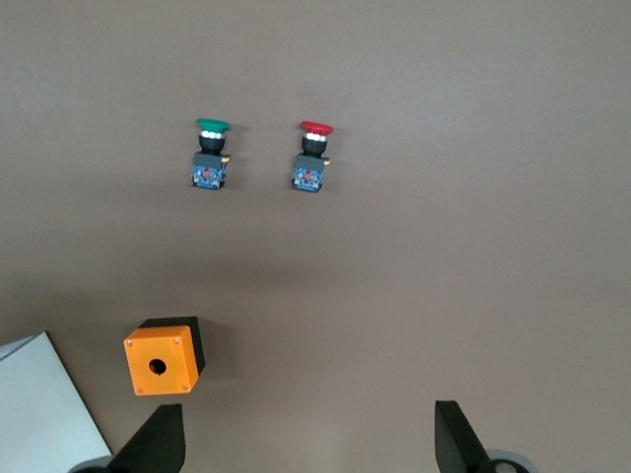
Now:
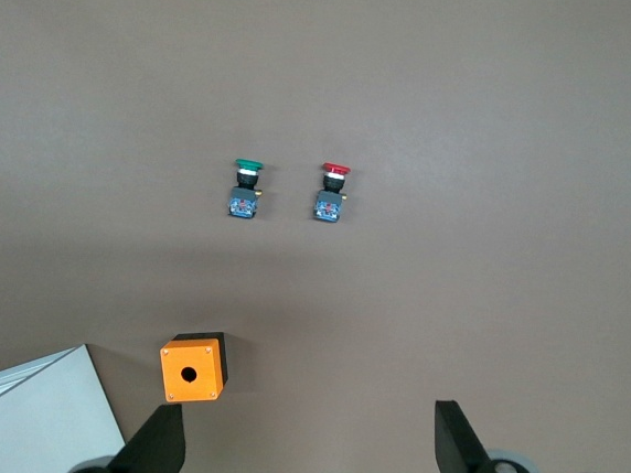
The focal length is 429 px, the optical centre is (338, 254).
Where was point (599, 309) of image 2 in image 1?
[622, 286]
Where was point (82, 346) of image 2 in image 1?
[42, 334]
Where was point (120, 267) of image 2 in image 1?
[75, 247]
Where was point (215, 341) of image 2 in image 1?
[186, 328]
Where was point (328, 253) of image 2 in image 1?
[310, 227]
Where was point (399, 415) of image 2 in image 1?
[394, 401]
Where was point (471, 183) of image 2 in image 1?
[478, 142]
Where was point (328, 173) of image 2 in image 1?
[306, 134]
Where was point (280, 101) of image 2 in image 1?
[247, 46]
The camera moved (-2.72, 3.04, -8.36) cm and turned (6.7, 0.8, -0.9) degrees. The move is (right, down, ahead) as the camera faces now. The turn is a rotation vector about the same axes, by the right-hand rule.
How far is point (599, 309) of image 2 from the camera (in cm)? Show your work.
Same point in image 1: (622, 286)
Lens distortion: small
With the camera's turn undone = (622, 286) rotated by (-6.7, -0.8, 0.9) degrees = (617, 341)
Parallax in y = 341 - 309 = 32 px
Pixels from centre = 341 - 254 = 87 px
Depth = (focal length * move down - pixels from centre * move ahead) / parallax = (429 * 3.04 - 87 * (-8.36)) / 32 = (1304.16 - (-727.32)) / 32 = 2031.48 / 32 = 63.5 cm
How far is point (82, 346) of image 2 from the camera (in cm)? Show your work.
Same point in image 1: (42, 334)
Lens distortion: small
With the camera's turn undone = (42, 334) rotated by (-6.7, -0.8, 0.9) degrees = (23, 383)
Parallax in x = 23 - 82 = -59 px
Pixels from centre = 23 - 338 = -315 px
Depth = (focal length * move right - pixels from centre * move ahead) / parallax = (429 * (-2.72) - (-315) * (-8.36)) / (-59) = (-1166.88 - 2633.4) / (-59) = -3800.28 / (-59) = 64.4 cm
